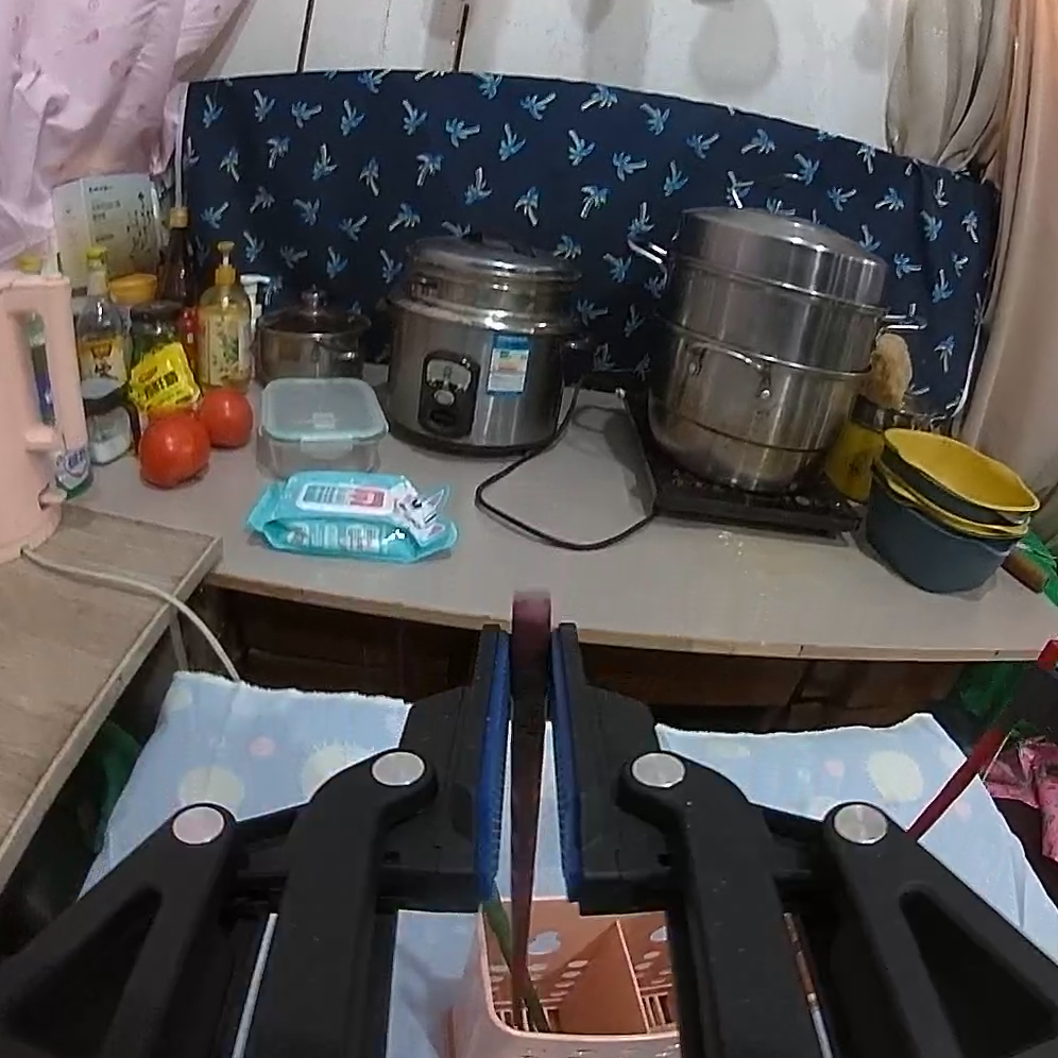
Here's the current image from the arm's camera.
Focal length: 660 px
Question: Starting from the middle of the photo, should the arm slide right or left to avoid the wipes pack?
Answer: right

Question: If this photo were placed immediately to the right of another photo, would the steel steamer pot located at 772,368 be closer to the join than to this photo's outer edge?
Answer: no

